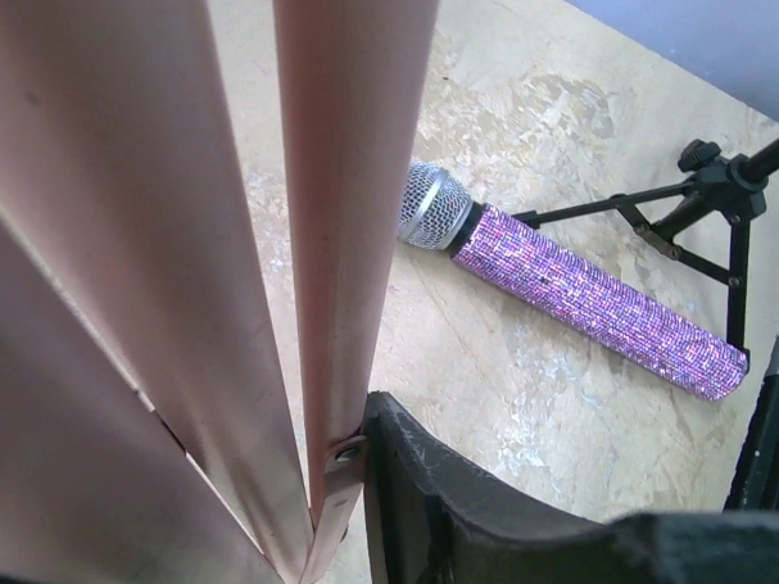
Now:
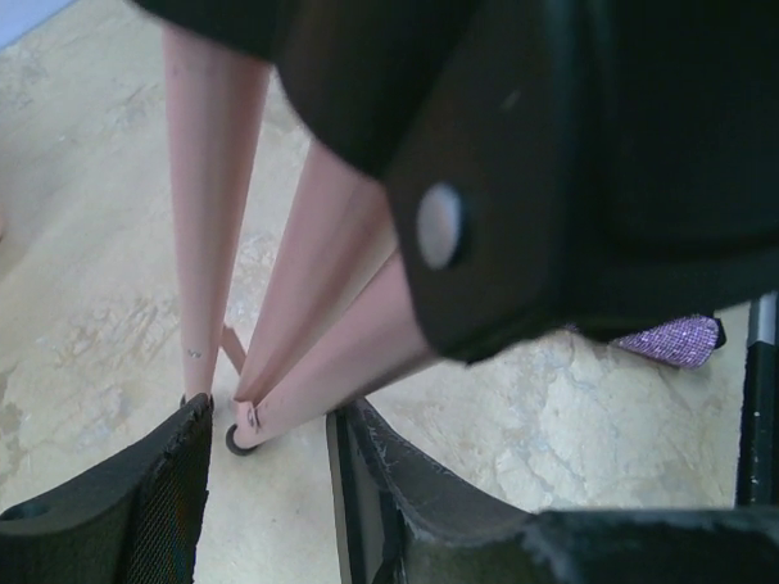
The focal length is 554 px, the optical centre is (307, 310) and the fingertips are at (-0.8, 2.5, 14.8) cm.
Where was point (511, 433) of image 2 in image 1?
[509, 443]
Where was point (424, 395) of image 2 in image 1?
[425, 391]
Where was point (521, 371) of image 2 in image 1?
[531, 376]
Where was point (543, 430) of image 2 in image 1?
[542, 444]
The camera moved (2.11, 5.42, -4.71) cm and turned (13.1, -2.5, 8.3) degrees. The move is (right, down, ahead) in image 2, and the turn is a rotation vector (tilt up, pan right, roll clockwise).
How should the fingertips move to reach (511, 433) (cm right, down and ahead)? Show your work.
In image 1: (509, 443)
Lens distortion: small
Corrected for the turn = (509, 443) rotated by (-13.1, 2.5, -8.3) degrees = (583, 554)
Shift in y = 554 - 433 = 121 px
Pixels from centre = 554 - 310 = 244 px
Depth = (focal length × move down - pixels from centre × move ahead) / shift = (554 × 5.42 - 244 × (-4.71)) / 121 = (3002.68 - (-1149.24)) / 121 = 4151.92 / 121 = 34.3 cm
Right of the camera = (x - centre x) × depth / focal length = (511 - 307) × 34.3 / 554 = 12.6 cm
Down from the camera = (y - centre y) × depth / focal length = (433 - 310) × 34.3 / 554 = 7.6 cm
From the fingertips = (right, down, depth) - fingertips = (12.6, 7.6, 34.3) - (-0.8, 2.5, 14.8) = (13.4, 5.1, 19.5) cm
Between the fingers? no
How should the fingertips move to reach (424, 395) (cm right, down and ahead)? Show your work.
In image 1: (425, 391)
Lens distortion: small
Corrected for the turn = (425, 391) rotated by (-13.1, 2.5, -8.3) degrees = (479, 507)
Shift in y = 507 - 395 = 112 px
Pixels from centre = 507 - 310 = 197 px
Depth = (focal length × move down - pixels from centre × move ahead) / shift = (554 × 5.42 - 197 × (-4.71)) / 112 = (3002.68 - (-927.87)) / 112 = 3930.55 / 112 = 35.1 cm
Right of the camera = (x - centre x) × depth / focal length = (424 - 307) × 35.1 / 554 = 7.4 cm
Down from the camera = (y - centre y) × depth / focal length = (395 - 310) × 35.1 / 554 = 5.4 cm
From the fingertips = (right, down, depth) - fingertips = (7.4, 5.4, 35.1) - (-0.8, 2.5, 14.8) = (8.2, 2.9, 20.3) cm
Between the fingers? no
